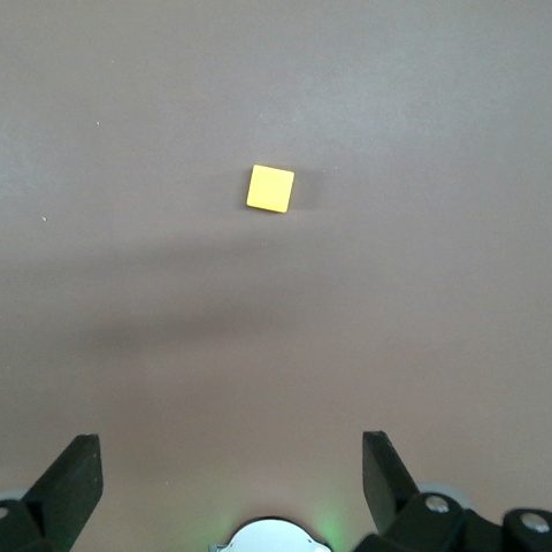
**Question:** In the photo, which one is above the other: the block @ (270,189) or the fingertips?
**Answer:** the block @ (270,189)

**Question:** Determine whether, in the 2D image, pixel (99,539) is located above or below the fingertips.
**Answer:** below

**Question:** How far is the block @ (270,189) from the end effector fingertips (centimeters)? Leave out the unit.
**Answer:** 41.6

